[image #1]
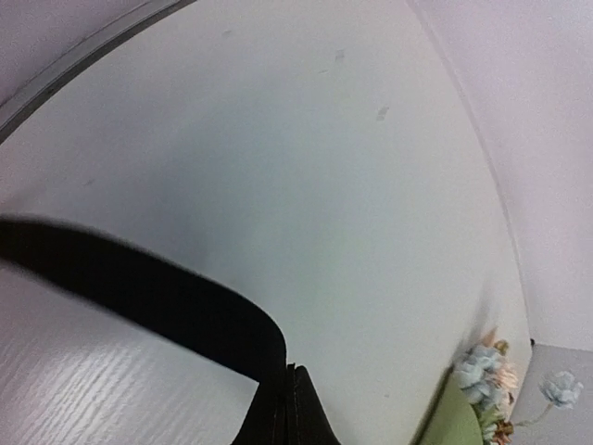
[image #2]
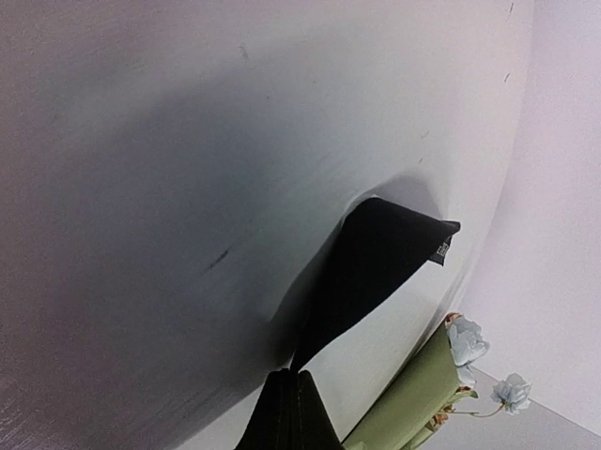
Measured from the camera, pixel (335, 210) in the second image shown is 8.6 centimeters away.
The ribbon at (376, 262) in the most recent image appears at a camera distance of 8.9 centimeters.
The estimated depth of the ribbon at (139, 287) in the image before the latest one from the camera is 14.1 centimeters.
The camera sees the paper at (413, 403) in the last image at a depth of 32.1 centimeters.
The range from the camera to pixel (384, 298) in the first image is 25.3 centimeters.
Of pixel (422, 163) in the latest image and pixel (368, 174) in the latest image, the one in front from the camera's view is pixel (368, 174) in the latest image.
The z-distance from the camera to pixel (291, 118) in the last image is 6.1 centimeters.
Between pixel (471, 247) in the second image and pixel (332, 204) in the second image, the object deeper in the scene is pixel (471, 247) in the second image.
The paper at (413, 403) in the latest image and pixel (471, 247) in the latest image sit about 21.0 centimeters from each other.
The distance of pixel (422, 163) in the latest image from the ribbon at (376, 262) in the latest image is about 5.5 centimeters.
